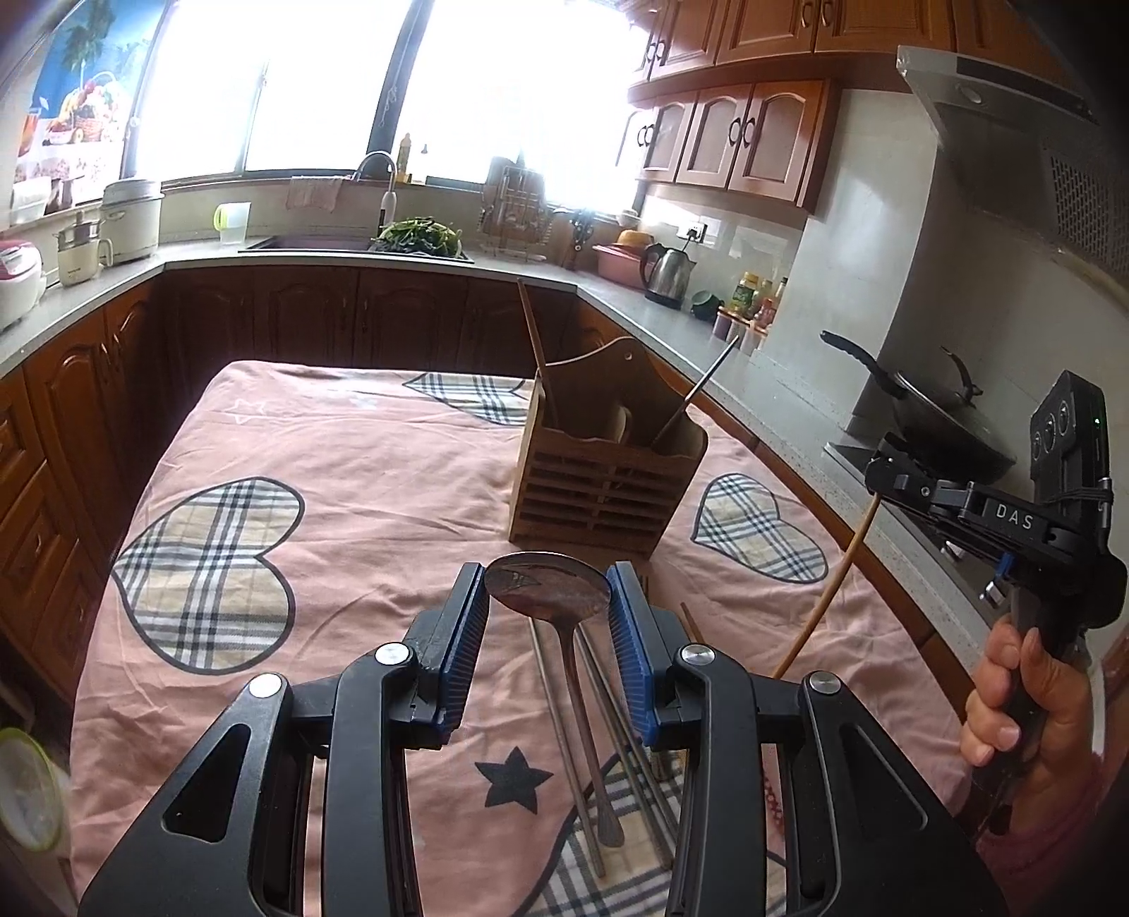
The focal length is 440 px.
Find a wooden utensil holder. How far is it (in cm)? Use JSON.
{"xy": [582, 488], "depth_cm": 36.0}
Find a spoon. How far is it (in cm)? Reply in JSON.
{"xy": [558, 590], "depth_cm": 11.3}
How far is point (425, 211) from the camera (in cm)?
153.8
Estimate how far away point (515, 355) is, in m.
1.481
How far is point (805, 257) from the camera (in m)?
0.874
